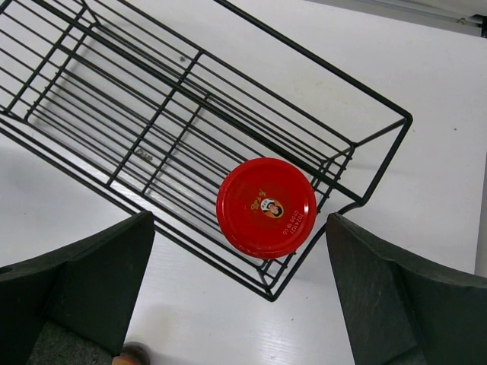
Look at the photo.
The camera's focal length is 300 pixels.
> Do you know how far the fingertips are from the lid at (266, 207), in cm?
4.8
